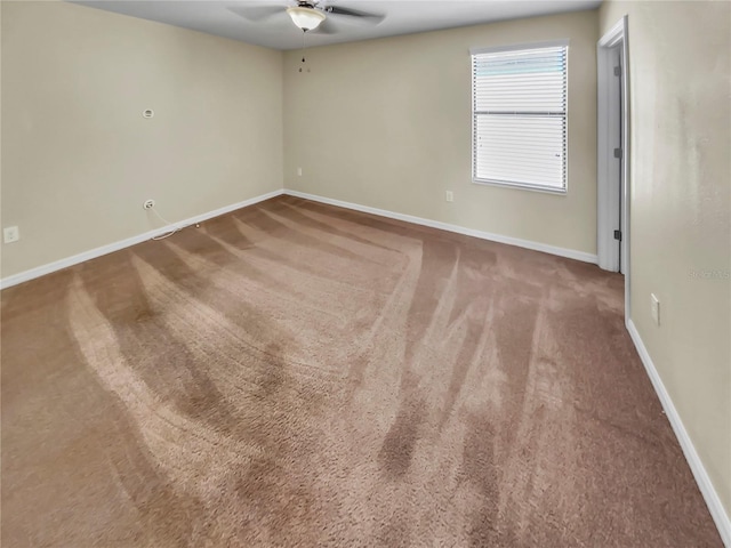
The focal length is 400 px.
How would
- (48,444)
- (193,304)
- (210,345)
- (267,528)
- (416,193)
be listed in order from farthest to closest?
(416,193), (193,304), (210,345), (48,444), (267,528)

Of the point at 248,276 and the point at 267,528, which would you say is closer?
the point at 267,528

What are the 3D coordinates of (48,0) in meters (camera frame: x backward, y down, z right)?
(-3.32, -2.30, -2.66)

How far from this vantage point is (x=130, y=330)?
8.71 feet

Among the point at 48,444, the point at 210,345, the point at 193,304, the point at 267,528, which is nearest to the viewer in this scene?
the point at 267,528

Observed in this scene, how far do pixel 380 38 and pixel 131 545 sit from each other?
17.0 feet

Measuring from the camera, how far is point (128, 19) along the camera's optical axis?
12.9ft

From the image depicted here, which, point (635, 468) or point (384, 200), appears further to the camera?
point (384, 200)

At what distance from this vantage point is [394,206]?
524cm

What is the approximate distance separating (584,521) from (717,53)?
1.66m

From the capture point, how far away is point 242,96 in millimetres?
5422

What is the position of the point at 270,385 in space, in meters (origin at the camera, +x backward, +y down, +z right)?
(-2.10, 0.59, -0.51)

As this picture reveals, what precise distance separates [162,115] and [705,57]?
4.74 meters

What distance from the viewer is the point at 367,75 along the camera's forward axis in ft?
16.6

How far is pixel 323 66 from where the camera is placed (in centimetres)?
547

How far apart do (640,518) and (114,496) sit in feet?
6.17

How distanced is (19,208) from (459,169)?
167 inches

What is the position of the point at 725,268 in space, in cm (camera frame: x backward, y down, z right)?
(-129, -2, 118)

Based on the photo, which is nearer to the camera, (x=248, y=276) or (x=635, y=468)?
(x=635, y=468)

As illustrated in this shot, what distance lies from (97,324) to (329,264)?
6.22 ft

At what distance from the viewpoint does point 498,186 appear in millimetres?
4273

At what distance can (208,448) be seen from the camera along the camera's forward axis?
1.70m

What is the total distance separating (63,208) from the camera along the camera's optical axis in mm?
3709
